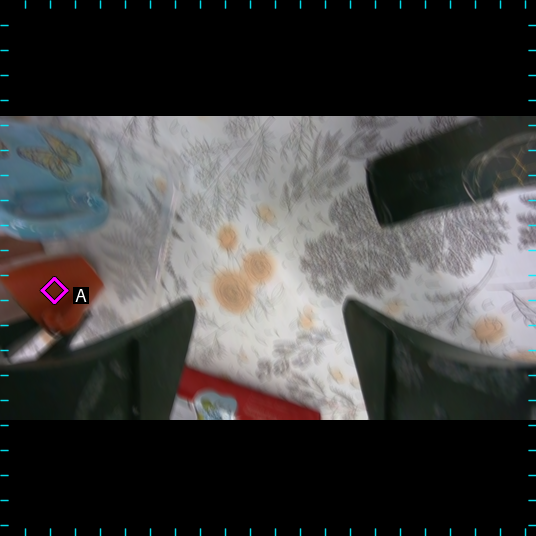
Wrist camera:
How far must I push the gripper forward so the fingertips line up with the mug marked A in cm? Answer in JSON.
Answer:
{"result_cm": 4.4}
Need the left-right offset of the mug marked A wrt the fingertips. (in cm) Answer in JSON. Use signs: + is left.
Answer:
{"left_cm": 17.2}
